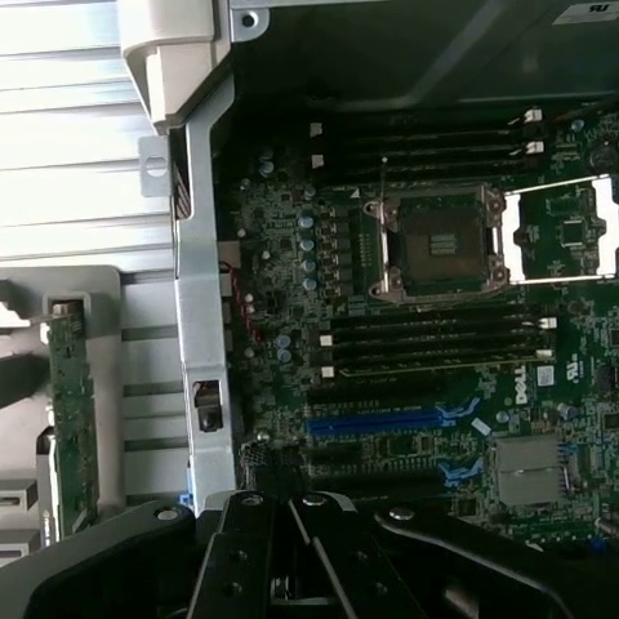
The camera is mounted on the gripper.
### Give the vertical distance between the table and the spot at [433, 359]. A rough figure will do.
2 centimetres

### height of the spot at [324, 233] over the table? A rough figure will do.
2 centimetres

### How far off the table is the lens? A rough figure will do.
36 centimetres

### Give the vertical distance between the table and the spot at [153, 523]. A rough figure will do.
26 centimetres

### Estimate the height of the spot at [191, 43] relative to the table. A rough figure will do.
17 centimetres

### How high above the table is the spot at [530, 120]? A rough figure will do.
4 centimetres

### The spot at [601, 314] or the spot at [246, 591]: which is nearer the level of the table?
The spot at [601, 314]

